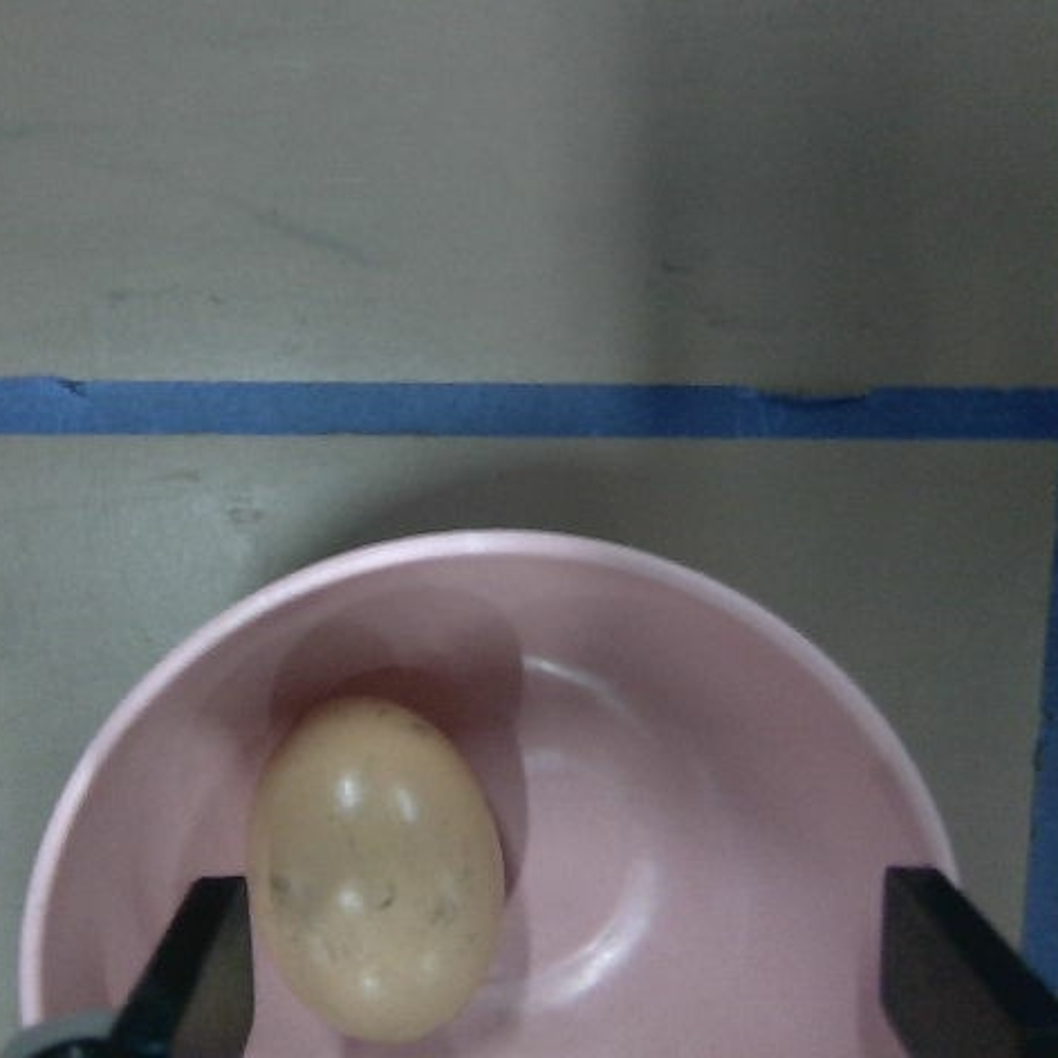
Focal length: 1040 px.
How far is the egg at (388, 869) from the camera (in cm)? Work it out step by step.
Actual span ≈ 4.1 cm
Edge pixels: (249, 869), (503, 869)
Apparent span = 503 - 249 = 254 px
Depth = focal length * actual span / apparent span = 1040 * 4.1 / 254 = 16.8 cm
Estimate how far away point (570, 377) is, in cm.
19.1
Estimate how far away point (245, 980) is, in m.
0.144
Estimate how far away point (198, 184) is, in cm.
18.6
